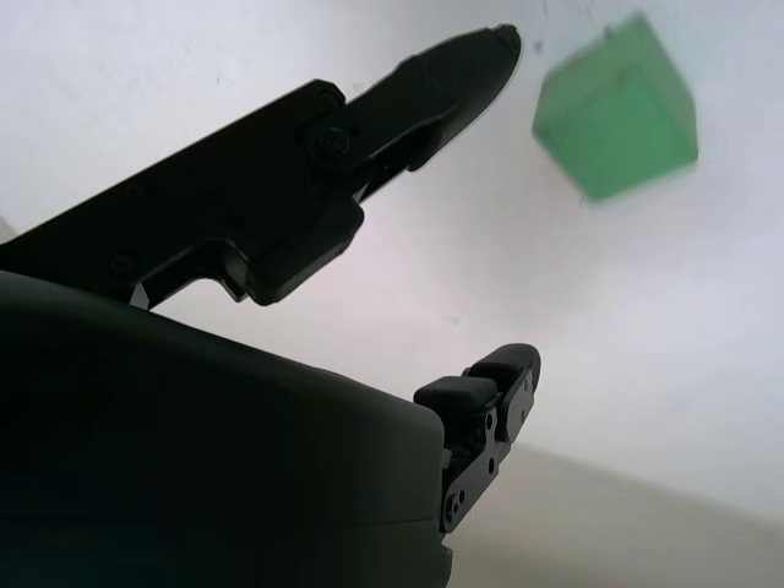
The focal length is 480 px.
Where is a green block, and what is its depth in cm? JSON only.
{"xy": [616, 109], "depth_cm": 18.8}
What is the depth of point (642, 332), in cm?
36.9
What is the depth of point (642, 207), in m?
0.28
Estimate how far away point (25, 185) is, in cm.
52.4
